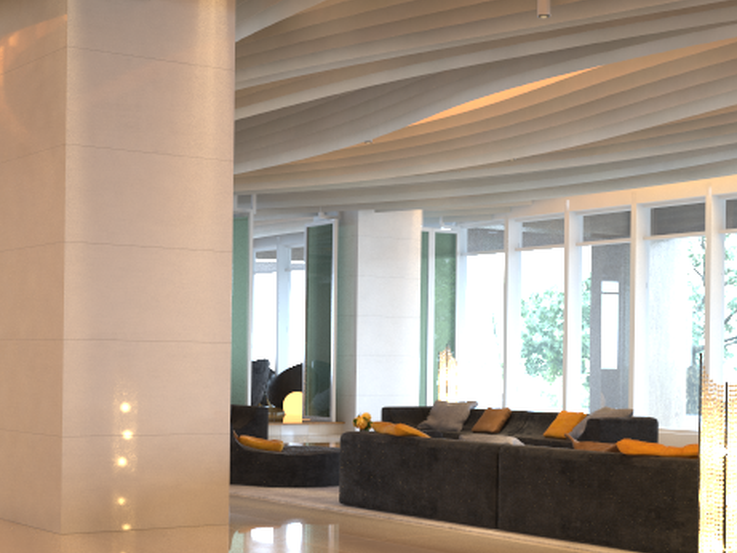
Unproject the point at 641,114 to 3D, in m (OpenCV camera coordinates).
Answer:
(2.66, -1.57, 14.11)

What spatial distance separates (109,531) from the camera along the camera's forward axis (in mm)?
9110

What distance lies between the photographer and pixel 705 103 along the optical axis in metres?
13.5

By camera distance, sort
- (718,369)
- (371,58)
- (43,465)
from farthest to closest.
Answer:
(718,369) > (371,58) > (43,465)

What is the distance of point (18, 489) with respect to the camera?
949cm

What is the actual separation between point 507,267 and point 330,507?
41.6 feet

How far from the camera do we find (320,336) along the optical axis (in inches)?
891

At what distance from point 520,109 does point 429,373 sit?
8748 mm

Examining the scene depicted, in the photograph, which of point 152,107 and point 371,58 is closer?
point 152,107

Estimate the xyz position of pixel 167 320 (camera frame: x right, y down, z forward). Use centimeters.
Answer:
(-135, 29, 943)

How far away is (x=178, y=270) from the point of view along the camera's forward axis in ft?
31.2

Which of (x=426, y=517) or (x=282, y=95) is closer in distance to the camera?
(x=426, y=517)

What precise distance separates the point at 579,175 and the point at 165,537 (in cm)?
1084

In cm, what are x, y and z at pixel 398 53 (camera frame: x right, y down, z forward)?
(23, -172, 1112)

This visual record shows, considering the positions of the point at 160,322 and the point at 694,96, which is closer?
the point at 160,322

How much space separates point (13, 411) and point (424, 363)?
14.3 meters

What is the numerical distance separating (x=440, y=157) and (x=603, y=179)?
7.63 ft

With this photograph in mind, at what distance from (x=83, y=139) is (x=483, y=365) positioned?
15275 mm

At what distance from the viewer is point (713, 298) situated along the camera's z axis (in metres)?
19.7

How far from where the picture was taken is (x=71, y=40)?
912cm

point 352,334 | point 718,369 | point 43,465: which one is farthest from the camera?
point 352,334

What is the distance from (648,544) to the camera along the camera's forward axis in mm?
8350

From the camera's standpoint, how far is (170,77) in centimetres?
954
